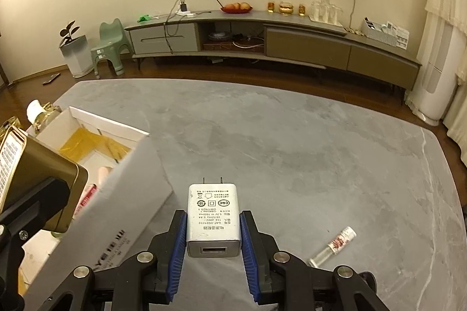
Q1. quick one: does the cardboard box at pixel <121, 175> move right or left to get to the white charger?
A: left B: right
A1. B: right

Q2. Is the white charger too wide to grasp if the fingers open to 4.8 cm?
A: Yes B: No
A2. B: No

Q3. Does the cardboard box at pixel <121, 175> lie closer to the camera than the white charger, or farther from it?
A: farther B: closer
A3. A: farther

